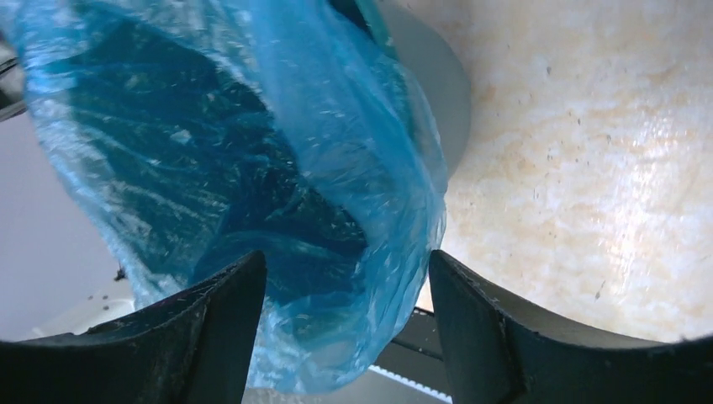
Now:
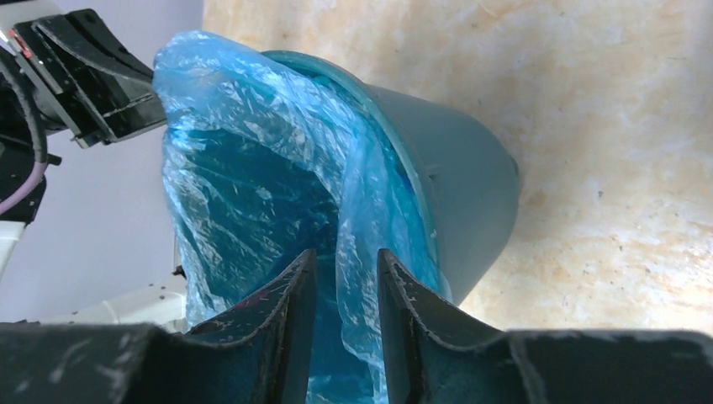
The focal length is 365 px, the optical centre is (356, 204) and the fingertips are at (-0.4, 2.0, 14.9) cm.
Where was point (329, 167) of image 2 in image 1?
[231, 39]
